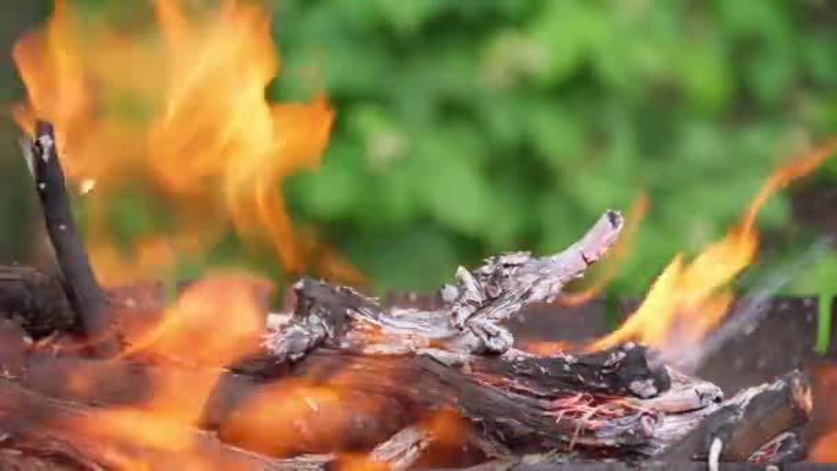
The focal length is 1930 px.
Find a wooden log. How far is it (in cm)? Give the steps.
Pixel: (69, 240)
Endpoints: (36, 124), (105, 353)
Span in pixels = √((105 - 36)² + (353 - 124)²) = 239 px
Actual span ≈ 15.0 cm
Depth = focal length · actual span / span in pixels = 1930 · 15.0 / 239 = 121.1 cm
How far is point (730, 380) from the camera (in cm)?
151.3
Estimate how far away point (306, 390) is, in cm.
118.6
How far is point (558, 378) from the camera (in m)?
1.19
